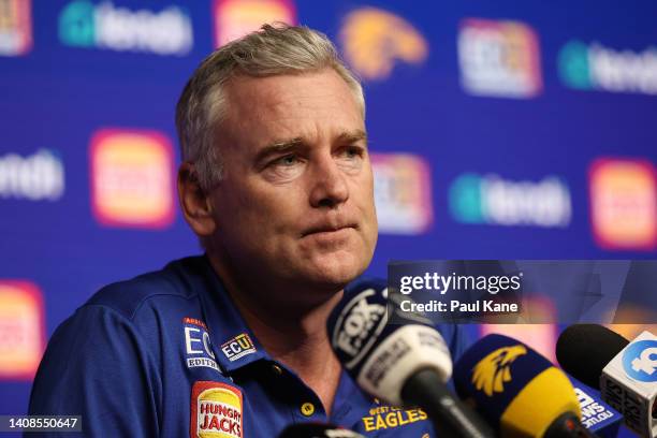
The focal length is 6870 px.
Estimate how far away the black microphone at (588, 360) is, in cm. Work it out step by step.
Edges: (560, 333), (608, 363)
Physical span parallel to the image plane ≈ 4.2 cm
Span in the image = √((608 - 560)² + (363 - 333)²) = 57 px
Depth = focal length × physical span / span in the image = 6870 × 4.2 / 57 = 506.2 cm
